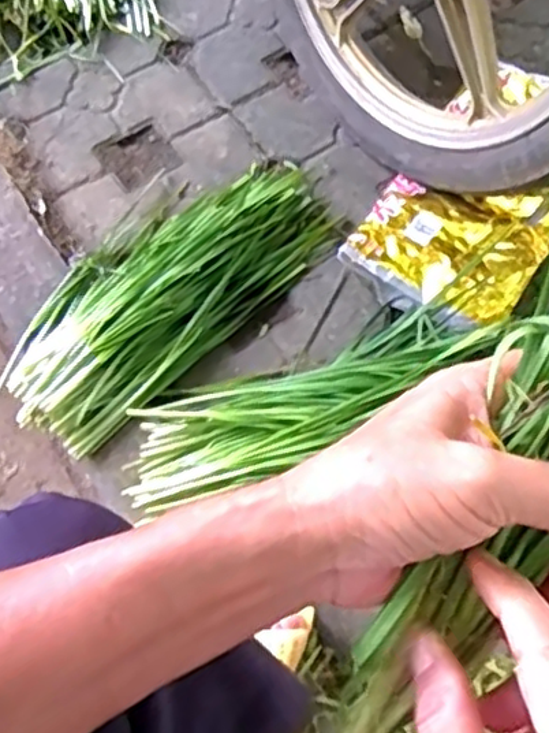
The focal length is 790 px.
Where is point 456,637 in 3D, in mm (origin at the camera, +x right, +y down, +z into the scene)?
(63, 93, 290)

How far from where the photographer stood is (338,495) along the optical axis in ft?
0.85

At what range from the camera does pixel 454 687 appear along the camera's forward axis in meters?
0.27

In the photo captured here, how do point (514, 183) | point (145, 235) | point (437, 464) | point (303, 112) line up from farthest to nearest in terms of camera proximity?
point (303, 112) > point (145, 235) > point (514, 183) > point (437, 464)

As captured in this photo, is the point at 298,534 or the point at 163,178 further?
the point at 163,178

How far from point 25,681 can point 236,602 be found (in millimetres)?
73

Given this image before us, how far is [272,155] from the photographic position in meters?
0.92

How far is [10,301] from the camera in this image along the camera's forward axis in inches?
33.02

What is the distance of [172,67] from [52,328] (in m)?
0.40

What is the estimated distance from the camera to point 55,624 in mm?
263

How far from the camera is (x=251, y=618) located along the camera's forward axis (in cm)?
27.9

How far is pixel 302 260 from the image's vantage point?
33.89 inches

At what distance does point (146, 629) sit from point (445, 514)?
0.10 m

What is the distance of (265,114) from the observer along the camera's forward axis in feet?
3.11

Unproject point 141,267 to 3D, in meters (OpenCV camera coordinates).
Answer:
(-0.141, -0.106, 0.818)

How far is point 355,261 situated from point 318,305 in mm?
72

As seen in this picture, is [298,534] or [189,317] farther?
[189,317]

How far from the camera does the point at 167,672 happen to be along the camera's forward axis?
282mm

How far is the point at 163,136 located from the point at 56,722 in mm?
786

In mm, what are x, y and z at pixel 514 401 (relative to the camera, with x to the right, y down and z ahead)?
(82, 11, 275)

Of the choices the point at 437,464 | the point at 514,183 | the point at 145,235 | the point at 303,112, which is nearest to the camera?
the point at 437,464

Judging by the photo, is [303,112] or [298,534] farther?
[303,112]

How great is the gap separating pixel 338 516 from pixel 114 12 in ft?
3.04
